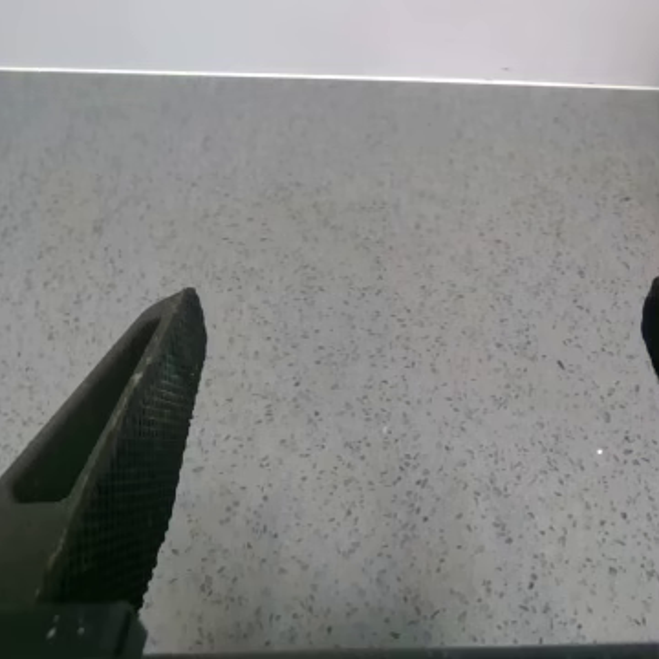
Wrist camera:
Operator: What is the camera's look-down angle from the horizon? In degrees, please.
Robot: 46
